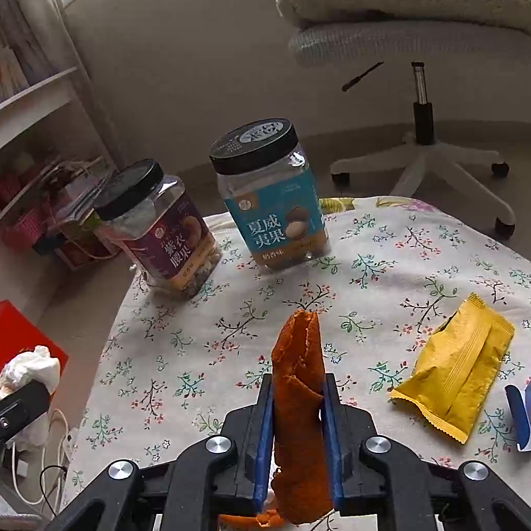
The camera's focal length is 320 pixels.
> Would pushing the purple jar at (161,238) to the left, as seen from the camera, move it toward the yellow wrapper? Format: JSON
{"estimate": "no"}
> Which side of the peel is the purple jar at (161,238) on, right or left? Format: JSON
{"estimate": "left"}
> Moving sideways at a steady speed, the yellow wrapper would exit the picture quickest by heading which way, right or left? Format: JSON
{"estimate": "right"}
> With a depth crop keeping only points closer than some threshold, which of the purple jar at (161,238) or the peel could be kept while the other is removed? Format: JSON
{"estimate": "the peel"}
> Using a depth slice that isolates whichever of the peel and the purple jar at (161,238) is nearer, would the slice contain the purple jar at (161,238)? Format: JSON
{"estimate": "no"}
